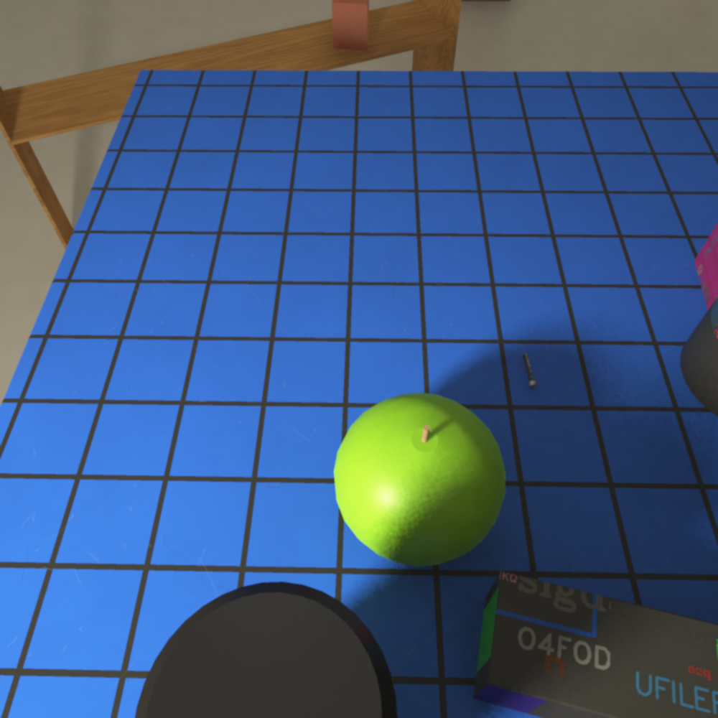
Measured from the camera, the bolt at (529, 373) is 354 millimeters away.
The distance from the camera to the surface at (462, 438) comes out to 256 millimeters.
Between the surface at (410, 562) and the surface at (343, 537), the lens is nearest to the surface at (410, 562).
